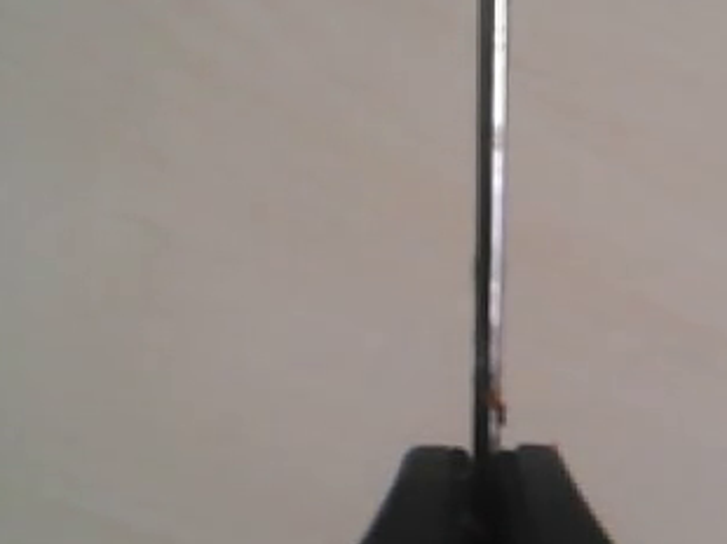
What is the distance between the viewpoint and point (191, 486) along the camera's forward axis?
0.847 ft

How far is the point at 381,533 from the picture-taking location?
98 mm

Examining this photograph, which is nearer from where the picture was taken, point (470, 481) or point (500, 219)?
point (470, 481)

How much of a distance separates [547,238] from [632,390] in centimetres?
3.9

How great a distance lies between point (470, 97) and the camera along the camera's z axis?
24.0 centimetres

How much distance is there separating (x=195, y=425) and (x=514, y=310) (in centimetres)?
7.3

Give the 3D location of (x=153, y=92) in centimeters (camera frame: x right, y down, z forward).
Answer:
(-4.3, -3.7, 24.1)

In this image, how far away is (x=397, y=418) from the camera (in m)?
0.254

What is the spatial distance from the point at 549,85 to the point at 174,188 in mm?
81

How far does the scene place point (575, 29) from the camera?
0.237 metres

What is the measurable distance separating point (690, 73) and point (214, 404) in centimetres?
12.4

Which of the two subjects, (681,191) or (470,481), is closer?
(470,481)

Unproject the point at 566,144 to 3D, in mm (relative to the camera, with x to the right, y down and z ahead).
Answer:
(43, -27, 242)

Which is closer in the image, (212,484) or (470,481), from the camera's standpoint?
(470,481)

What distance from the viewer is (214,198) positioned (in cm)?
24.5

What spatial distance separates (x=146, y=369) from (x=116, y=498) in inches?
1.16

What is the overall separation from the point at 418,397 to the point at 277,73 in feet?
0.249

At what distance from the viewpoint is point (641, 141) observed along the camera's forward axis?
0.241 metres

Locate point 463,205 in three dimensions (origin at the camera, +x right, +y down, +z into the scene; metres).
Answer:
(0.021, -0.014, 0.245)

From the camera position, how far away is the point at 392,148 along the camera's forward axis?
24.2cm

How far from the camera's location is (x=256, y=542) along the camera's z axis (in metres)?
0.261
